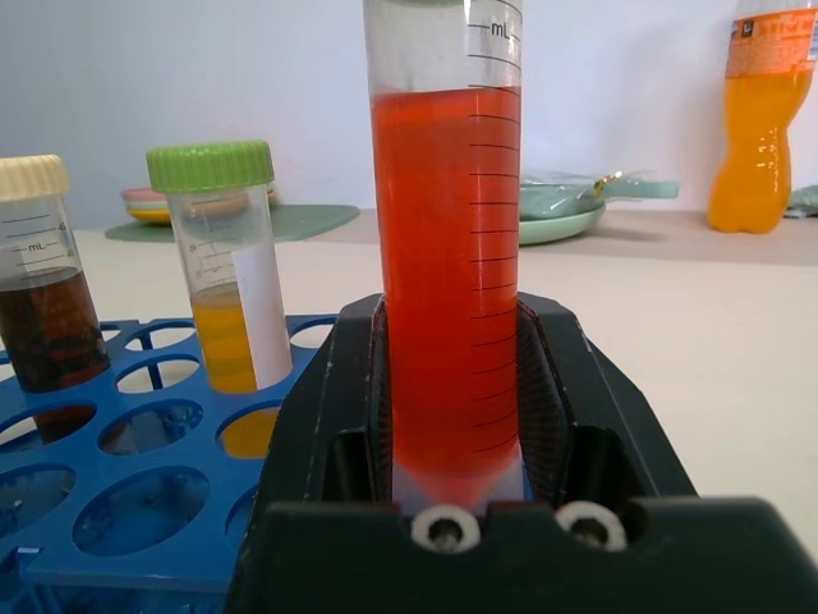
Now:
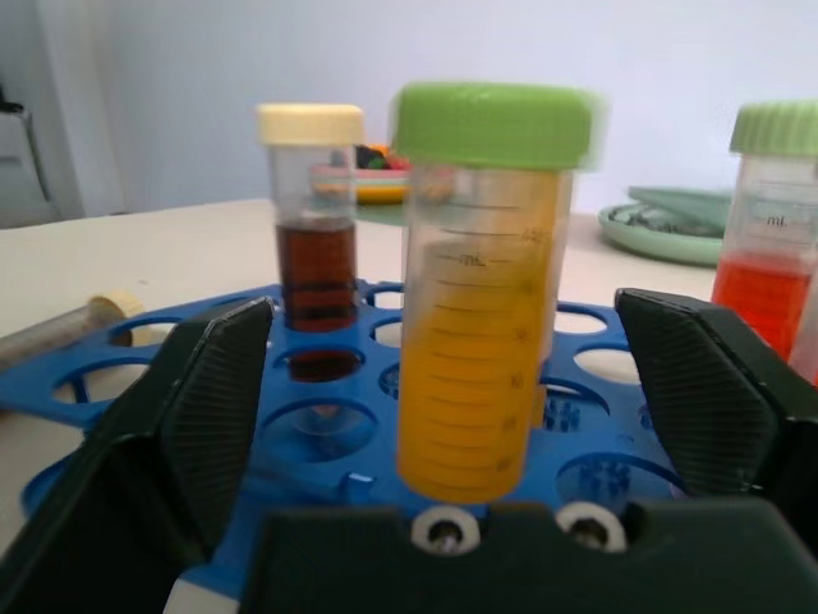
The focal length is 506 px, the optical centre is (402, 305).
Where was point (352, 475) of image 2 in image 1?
[19, 549]
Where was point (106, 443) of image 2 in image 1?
on the gripper
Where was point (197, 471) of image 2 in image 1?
on the gripper
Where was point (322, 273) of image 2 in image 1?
[53, 331]
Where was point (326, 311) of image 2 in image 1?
[67, 368]
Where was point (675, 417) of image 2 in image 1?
on the gripper
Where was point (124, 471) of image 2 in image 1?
on the gripper
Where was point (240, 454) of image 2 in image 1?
on the gripper
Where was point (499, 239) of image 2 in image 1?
moved
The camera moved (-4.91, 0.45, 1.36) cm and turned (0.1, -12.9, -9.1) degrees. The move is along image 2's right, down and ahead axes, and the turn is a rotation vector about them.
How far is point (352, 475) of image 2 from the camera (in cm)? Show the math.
In image 1: (19, 549)
Lens distortion: small
Without the rotation = (19, 549) rotated by (-0.1, 12.9, 9.1) degrees = (146, 471)
Shift in x = 146 - 352 = -206 px
Pixels from centre = 146 - 402 = -256 px
Depth = (focal length * move right - pixels from centre * move ahead) / shift = (506 * (-4.91) - (-256) * 1.36) / (-206) = (-2484.46 - (-348.16)) / (-206) = -2136.3 / (-206) = 10.4 cm
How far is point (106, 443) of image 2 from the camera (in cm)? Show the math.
In image 1: it moves with the camera, so can't triangulate
Depth ≈ 5.8 cm
